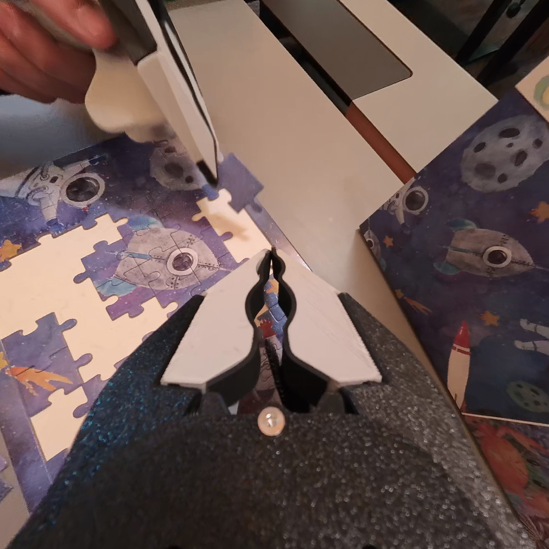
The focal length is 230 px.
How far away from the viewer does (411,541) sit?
3.7 cm

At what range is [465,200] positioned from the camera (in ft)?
0.408

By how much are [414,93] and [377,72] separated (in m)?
0.048

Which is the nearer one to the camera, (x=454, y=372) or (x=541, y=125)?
(x=541, y=125)

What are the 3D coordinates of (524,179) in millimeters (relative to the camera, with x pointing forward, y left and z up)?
(103, -112, 43)

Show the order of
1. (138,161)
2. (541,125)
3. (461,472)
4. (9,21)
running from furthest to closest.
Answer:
(138,161), (9,21), (541,125), (461,472)

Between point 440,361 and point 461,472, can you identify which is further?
point 440,361

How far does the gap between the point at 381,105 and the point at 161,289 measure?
28.3 centimetres

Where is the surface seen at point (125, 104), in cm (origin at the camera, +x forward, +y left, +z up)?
(13.1, 8.5, 9.7)

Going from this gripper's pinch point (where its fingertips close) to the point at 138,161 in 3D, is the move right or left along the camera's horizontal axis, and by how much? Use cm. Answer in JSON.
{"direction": "left", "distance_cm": 11.7}

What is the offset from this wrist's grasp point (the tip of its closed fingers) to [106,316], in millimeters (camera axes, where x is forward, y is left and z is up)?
(7, 115, -45)

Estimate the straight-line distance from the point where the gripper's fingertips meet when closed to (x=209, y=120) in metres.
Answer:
0.100

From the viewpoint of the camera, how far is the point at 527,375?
0.392 ft

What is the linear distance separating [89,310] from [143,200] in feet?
0.303

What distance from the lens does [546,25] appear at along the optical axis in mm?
1261

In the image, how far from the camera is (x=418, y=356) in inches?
6.58

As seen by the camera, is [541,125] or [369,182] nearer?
[541,125]

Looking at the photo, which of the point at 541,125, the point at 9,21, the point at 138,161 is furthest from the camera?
the point at 138,161

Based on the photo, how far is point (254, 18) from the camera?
0.272 meters

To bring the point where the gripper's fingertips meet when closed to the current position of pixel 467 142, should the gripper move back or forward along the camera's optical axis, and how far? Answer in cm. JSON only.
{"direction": "back", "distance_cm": 3.5}

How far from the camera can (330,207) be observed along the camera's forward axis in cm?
20.1

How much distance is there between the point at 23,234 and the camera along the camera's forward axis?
0.564 feet

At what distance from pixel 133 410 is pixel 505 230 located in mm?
168

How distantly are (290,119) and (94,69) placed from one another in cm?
15.6

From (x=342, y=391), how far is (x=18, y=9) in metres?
0.233

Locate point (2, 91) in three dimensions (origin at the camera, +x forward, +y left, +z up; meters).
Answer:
(0.149, 0.176, 0.118)

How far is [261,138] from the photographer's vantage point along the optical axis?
21.8cm
